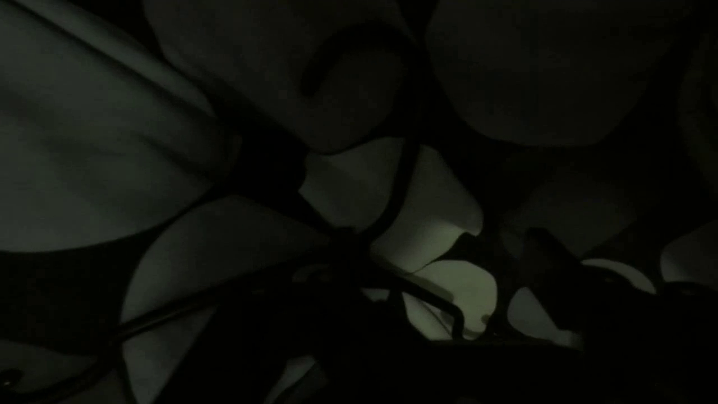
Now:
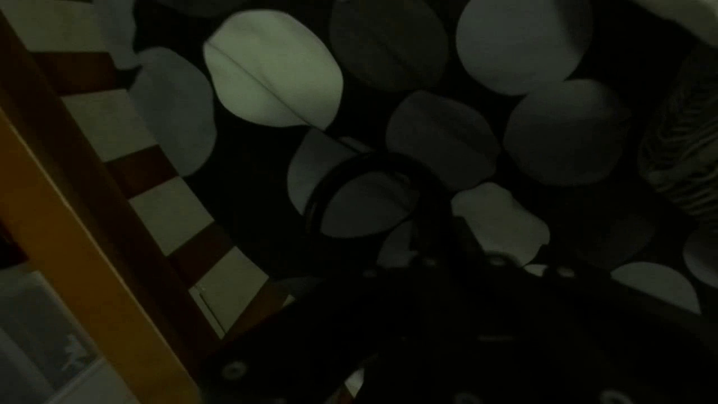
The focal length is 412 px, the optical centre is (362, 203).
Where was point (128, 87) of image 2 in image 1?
out of view
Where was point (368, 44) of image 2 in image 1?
out of view
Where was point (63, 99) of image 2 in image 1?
out of view
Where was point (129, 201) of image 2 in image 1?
out of view
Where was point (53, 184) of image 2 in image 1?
out of view
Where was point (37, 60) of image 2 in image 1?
out of view
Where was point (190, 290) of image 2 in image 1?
out of view
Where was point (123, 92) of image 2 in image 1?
out of view
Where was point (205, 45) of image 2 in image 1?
out of view
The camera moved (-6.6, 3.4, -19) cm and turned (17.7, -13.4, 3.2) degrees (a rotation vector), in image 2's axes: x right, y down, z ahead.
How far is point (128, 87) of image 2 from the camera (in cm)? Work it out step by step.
In image 1: out of view, so can't triangulate
Depth by eye ≈ 39.0 cm
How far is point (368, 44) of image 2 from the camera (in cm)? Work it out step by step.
In image 1: out of view, so can't triangulate
Depth by eye ≈ 32.4 cm
